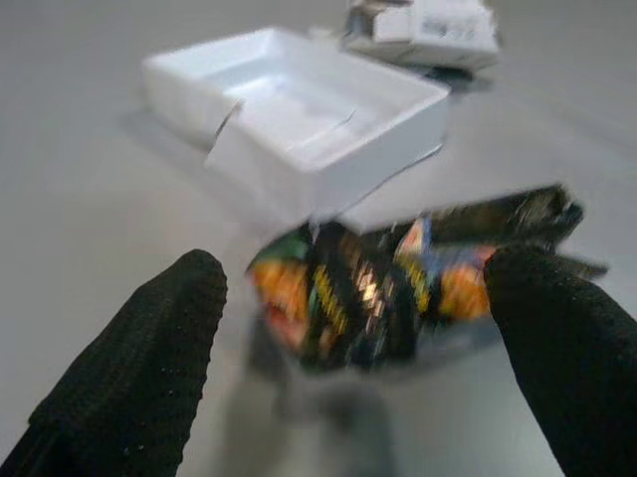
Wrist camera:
the spot at 428,252 depth (m) = 0.125
depth to the colourful snack wrapper at 399,288 (m) = 0.116
lens-to-spot at 250,199 distance (m) = 0.188
closer one (the spot at 577,357, the spot at 354,420) = spot at 577,357
